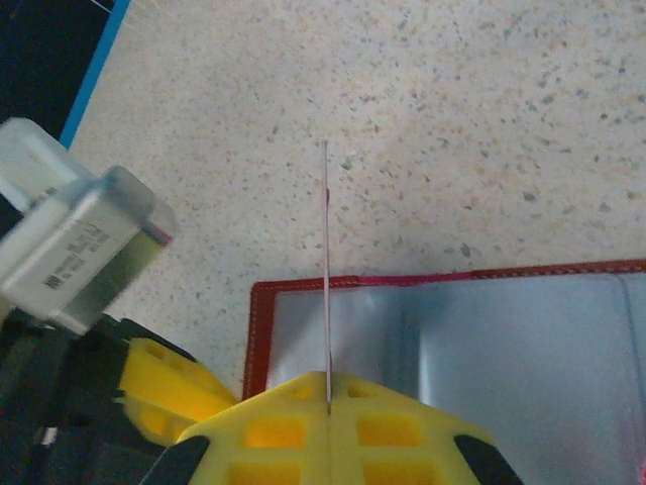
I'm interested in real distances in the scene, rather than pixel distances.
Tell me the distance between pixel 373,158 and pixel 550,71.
The 3D distance between pixel 373,158 and pixel 550,71 comes to 7.2 centimetres.
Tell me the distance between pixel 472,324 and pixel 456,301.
The 3D distance between pixel 472,324 and pixel 456,301 comes to 0.9 centimetres.
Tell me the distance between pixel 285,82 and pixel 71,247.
The 3D distance between pixel 285,82 and pixel 71,247 comes to 17.0 centimetres.
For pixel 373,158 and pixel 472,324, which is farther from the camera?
Checking pixel 373,158 against pixel 472,324, the farther from the camera turns out to be pixel 373,158.
